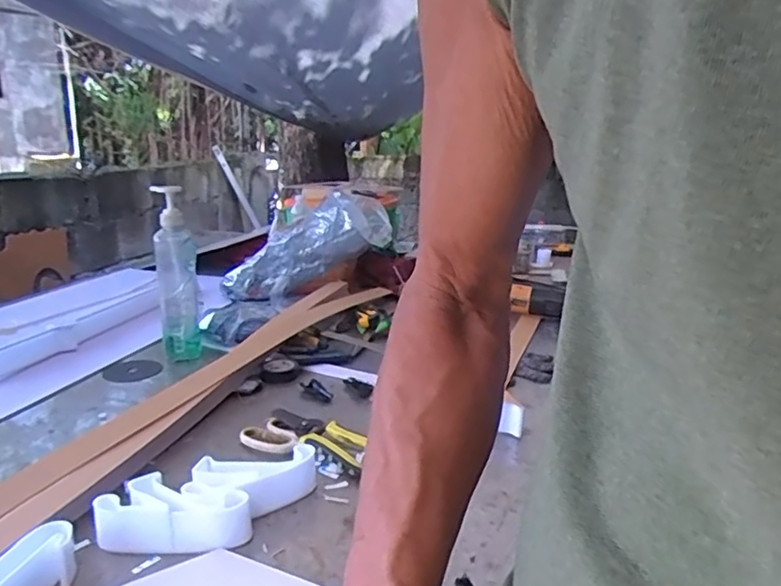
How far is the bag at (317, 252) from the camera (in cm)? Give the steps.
Opposite edges: (222, 289), (381, 204)
True size ≈ 40.1 cm
Size in pixels = sqrt((381 - 222)^2 + (289 - 204)^2) = 180 px
Focal length ≈ 590 px
Depth = focal length * true size / size in pixels = 590 * 40.1 / 180 = 131.4 cm
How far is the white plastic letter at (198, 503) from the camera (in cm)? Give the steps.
Opposite edges: (93, 517), (316, 486)
True size ≈ 21.6 cm
Size in pixels = sqrt((316 - 93)^2 + (517 - 486)^2) = 225 px
Depth = focal length * true size / size in pixels = 590 * 21.6 / 225 = 56.6 cm
